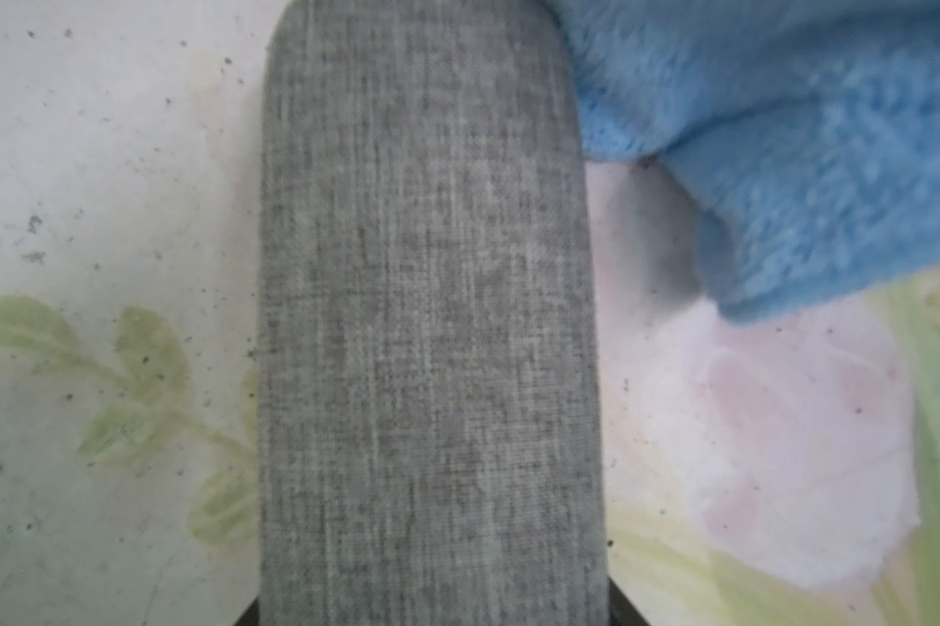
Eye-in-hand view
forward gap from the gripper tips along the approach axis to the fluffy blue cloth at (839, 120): 9 millimetres
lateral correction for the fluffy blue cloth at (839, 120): right
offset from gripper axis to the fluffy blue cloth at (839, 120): right by 61 millimetres, up by 90 millimetres
